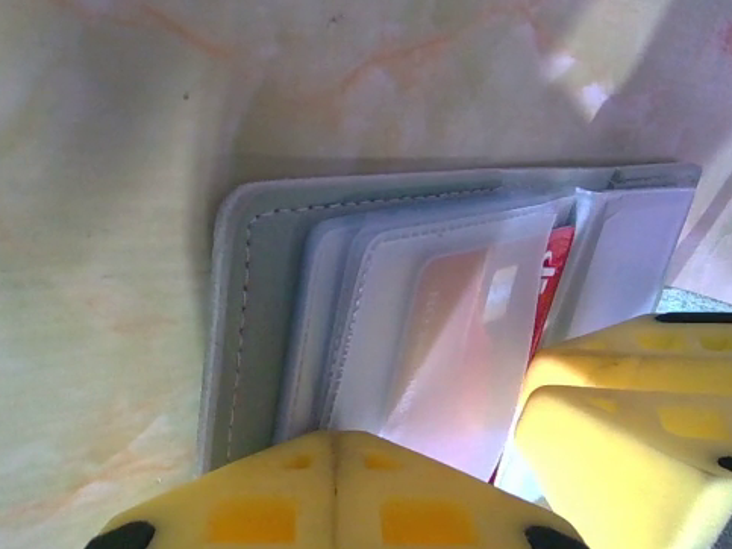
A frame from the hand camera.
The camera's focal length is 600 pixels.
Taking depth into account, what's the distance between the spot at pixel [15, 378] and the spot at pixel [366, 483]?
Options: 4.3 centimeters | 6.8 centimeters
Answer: 4.3 centimeters
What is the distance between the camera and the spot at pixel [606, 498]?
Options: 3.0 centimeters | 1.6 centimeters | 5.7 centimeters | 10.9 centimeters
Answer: 10.9 centimeters
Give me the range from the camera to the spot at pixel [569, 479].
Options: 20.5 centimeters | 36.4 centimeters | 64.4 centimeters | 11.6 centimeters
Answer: 11.6 centimeters
